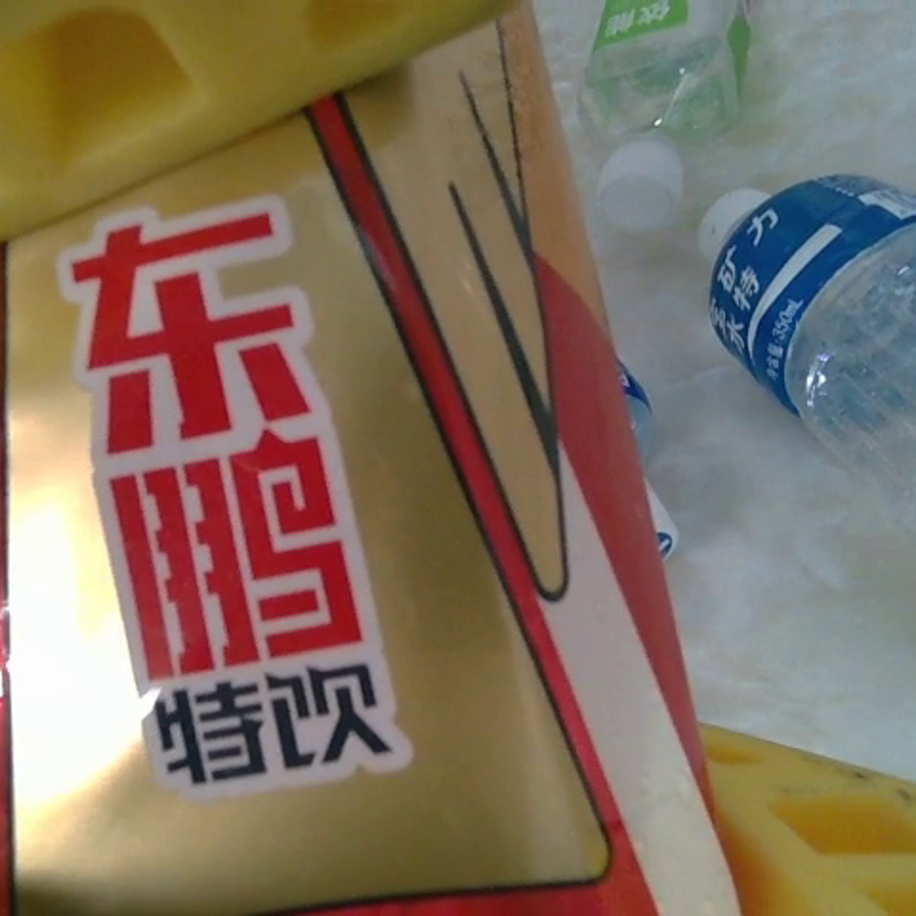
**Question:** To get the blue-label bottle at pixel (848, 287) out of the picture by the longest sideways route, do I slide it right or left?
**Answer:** Left

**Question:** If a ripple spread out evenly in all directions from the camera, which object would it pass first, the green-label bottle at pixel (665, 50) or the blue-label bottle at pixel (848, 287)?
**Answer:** The blue-label bottle

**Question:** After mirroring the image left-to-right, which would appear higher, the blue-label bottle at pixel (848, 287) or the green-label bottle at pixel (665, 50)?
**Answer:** The green-label bottle

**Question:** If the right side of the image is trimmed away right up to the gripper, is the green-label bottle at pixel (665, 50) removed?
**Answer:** Yes

